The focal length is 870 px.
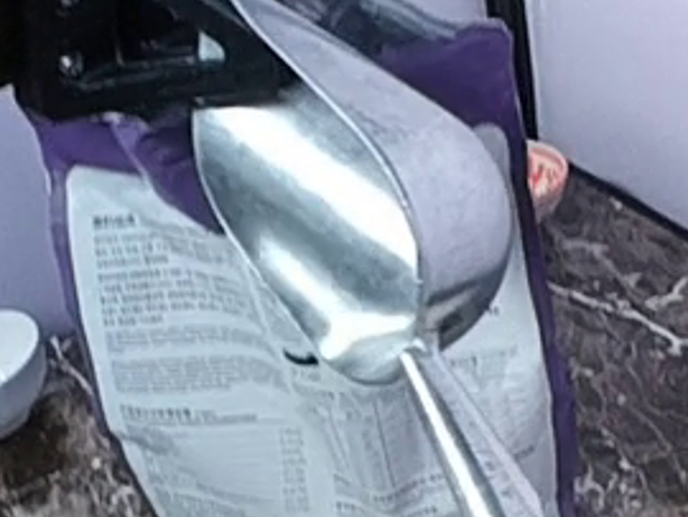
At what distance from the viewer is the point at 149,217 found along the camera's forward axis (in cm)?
38.8

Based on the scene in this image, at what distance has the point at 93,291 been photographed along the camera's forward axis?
1.311 feet

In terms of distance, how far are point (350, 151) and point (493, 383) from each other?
0.233 m

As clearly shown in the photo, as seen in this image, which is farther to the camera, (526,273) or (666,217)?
(666,217)

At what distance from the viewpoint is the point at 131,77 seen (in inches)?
8.79

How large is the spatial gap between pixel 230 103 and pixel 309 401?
0.674 feet

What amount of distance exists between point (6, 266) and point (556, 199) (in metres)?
0.496

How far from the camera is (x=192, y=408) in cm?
41.5

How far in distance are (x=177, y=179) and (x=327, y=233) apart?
7.56 inches

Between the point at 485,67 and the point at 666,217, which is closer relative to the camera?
the point at 485,67

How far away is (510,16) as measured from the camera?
86.4 centimetres

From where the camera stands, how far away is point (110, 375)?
41.3 cm

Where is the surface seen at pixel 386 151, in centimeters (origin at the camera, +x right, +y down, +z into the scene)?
(0.8, -1.9, 15.5)

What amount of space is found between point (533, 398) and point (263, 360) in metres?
0.125

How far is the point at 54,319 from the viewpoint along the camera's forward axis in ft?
2.643

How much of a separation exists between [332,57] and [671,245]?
0.606 m

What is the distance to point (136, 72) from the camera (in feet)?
0.748

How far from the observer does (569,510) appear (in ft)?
1.540

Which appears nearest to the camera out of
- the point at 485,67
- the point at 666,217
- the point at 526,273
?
the point at 485,67

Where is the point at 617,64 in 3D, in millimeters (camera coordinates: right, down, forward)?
(251, -176, 760)

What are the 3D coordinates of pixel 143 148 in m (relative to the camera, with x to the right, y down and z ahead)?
(-0.085, -0.047, 0.366)

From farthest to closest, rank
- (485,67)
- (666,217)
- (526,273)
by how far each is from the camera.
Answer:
1. (666,217)
2. (526,273)
3. (485,67)
